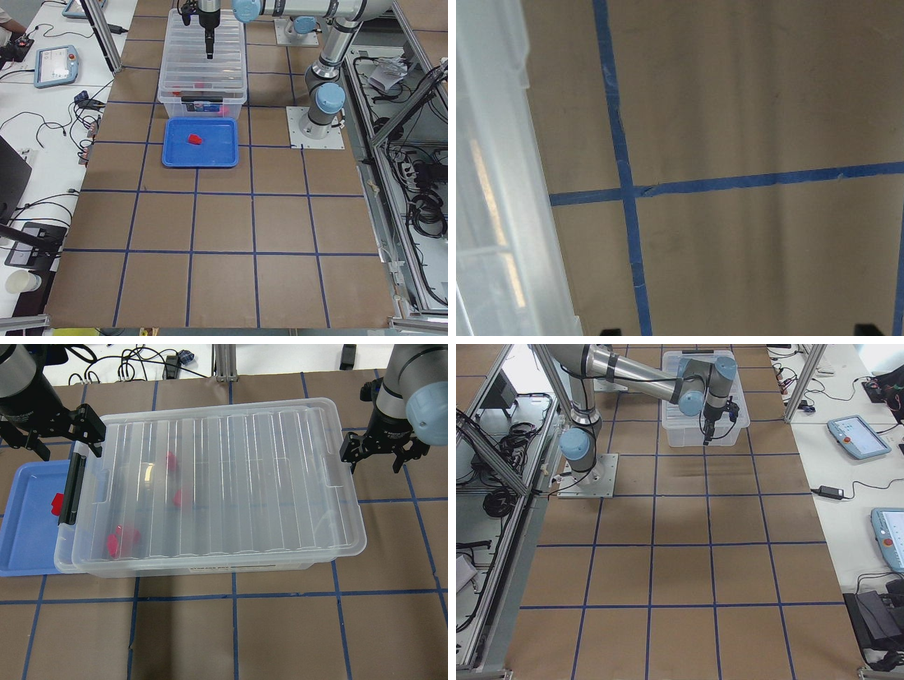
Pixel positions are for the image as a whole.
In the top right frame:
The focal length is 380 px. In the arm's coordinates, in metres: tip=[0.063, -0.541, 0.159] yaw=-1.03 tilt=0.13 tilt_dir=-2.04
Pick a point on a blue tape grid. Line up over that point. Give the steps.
Blue tape grid: at (772, 179)
Where the gripper would land: (707, 222)
Gap right in the picture ≈ 0.055 m
Gap up in the picture ≈ 0.036 m
Picture right, in the arm's axes = (cos(yaw), sin(yaw)) = (cos(-1.03), sin(-1.03)) = (0.515, -0.857)
Picture up, in the arm's axes = (-sin(yaw), cos(yaw)) = (0.857, 0.515)
Move = gap right · picture right + gap up · picture up = 0.055 · (0.515, -0.857) + 0.036 · (0.857, 0.515) = (0.059, -0.029) m
Target = tip + move = (0.063, -0.541) + (0.059, -0.029) = (0.122, -0.570) m
Length of the move = √(0.059² + (-0.029)²) = 0.066 m
Lined up already (within 0.02 m)? 0.066 ≥ 0.02, so no
